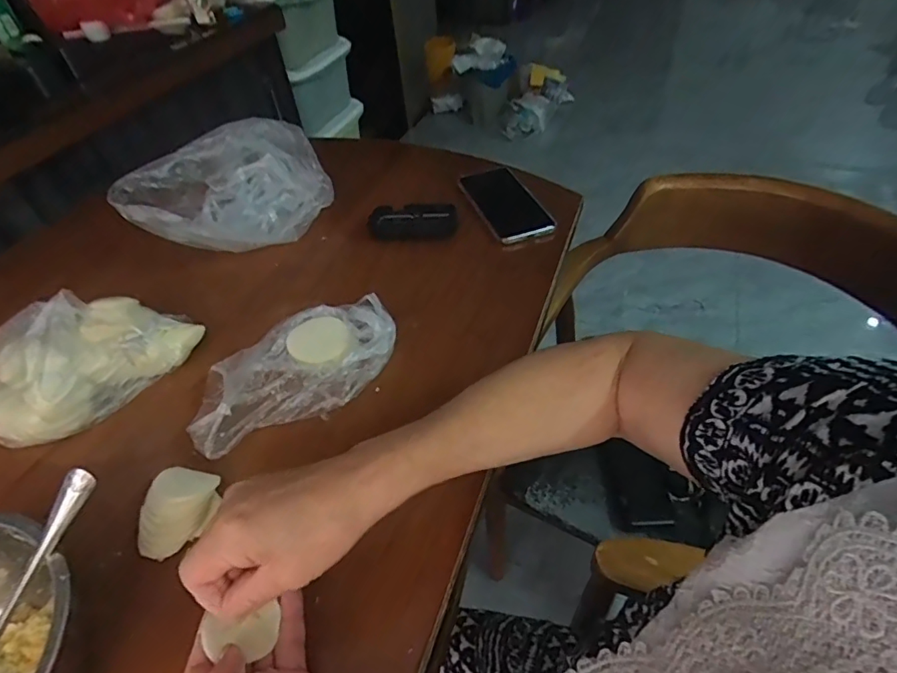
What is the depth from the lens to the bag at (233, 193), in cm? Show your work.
Edges: (129, 222), (304, 132)
Actual size across the view ≈ 23.8 cm
Size in the image = √((304 - 129)² + (222 - 132)²) = 197 px
Focal length ≈ 520 px
Depth = focal length · actual size / size in the image = 520 · 23.8 / 197 = 62.8 cm
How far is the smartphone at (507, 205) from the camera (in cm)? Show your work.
Edges: (459, 179), (554, 229)
Actual size across the view ≈ 14.1 cm
Size in the image = √((554 - 459)² + (229 - 179)²) = 107 px
Depth = focal length · actual size / size in the image = 520 · 14.1 / 107 = 68.5 cm
